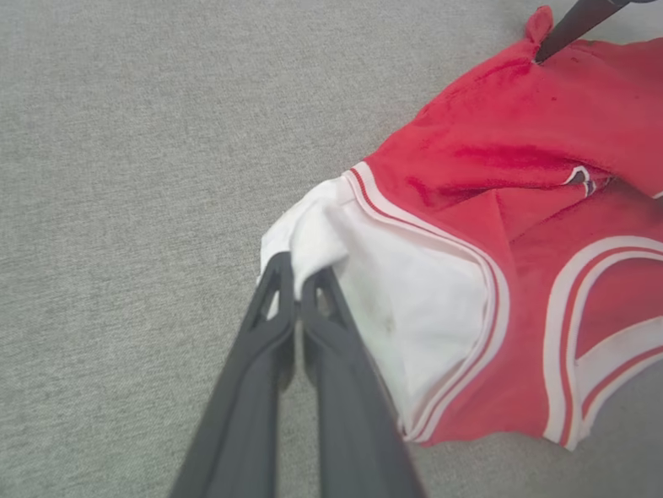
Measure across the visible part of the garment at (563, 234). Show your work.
Real size ≈ 19.4 cm
Edges: (448, 88), (662, 358)
Size in the image = √((662 - 448)² + (358 - 88)²) = 345 px
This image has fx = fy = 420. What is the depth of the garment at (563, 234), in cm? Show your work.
Depth = focal length · real size / size in the image = 420 · 19.4 / 345 = 23.6 cm
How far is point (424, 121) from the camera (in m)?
0.245
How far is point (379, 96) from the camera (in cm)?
26.7
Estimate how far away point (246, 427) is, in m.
0.062
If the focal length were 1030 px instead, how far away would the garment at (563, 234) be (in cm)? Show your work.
Depth = focal length · real size / size in the image = 1030 · 19.4 / 345 = 57.9 cm
